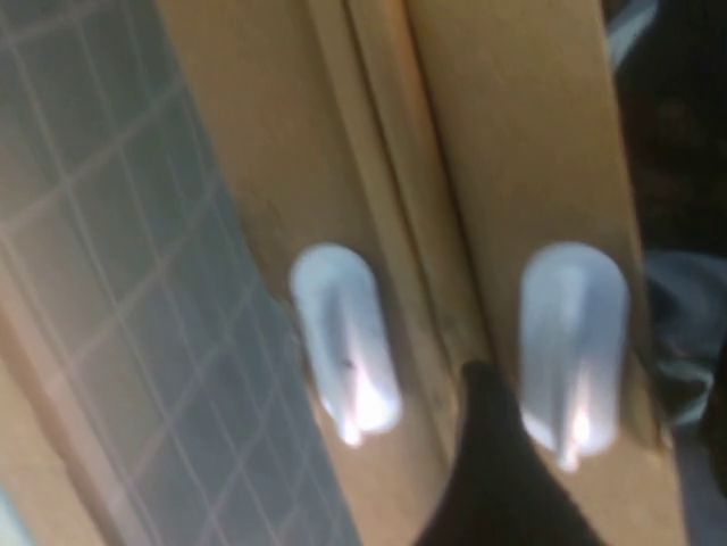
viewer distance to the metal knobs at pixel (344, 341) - 121 mm
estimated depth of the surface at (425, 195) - 106 mm
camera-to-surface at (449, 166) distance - 104 mm
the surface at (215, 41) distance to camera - 104 mm
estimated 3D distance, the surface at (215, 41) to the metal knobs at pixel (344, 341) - 53 mm
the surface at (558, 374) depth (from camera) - 108 mm
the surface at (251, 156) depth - 112 mm
